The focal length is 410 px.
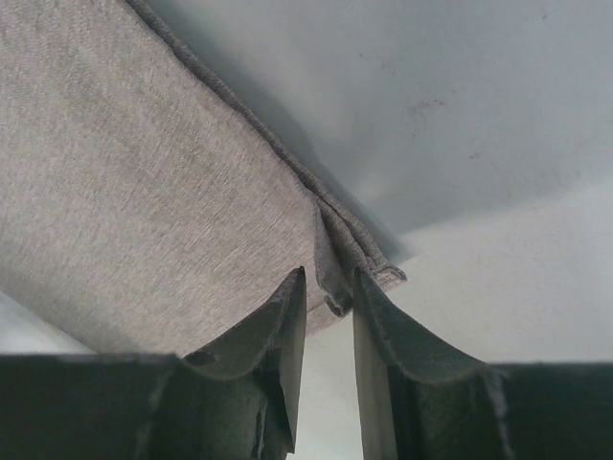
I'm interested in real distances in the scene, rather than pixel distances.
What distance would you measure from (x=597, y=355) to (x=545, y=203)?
0.235 feet

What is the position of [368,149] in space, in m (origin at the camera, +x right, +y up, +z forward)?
(0.020, 0.026, 0.133)

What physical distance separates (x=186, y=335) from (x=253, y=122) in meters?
0.160

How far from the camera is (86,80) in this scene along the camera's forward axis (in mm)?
161

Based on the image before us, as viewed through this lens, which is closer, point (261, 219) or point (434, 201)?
point (434, 201)

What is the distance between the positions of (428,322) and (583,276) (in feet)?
0.205

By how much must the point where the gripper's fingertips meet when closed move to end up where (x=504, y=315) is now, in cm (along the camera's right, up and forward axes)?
(6.8, -1.6, 0.4)

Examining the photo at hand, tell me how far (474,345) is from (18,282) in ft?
0.958

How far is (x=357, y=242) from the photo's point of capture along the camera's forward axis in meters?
0.157

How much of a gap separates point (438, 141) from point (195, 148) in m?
0.090

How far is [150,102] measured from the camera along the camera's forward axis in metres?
0.155

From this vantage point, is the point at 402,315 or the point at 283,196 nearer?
the point at 402,315

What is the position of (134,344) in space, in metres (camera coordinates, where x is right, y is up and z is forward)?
(-0.117, -0.078, 0.290)

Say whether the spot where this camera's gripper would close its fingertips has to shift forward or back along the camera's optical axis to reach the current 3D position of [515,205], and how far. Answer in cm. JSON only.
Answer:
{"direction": "back", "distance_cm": 2.5}

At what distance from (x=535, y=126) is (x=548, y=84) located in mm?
11

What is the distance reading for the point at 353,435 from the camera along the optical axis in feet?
0.857

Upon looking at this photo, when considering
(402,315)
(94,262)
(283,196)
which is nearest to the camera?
(402,315)

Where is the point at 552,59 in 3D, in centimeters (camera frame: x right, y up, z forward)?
(6.1, 4.2, 9.8)

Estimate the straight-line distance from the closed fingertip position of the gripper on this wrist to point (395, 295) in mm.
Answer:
37

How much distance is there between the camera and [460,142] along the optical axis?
0.393 ft

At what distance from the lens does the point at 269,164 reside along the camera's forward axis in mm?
151

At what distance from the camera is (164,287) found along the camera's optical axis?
0.756 ft

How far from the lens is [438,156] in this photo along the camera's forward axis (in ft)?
0.411

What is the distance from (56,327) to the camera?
1.053 ft

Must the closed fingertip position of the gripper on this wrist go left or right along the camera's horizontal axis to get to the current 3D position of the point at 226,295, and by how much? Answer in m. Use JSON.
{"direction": "left", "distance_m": 0.048}

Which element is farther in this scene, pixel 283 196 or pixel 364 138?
pixel 283 196

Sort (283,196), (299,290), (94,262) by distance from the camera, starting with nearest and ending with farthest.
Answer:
(299,290) < (283,196) < (94,262)
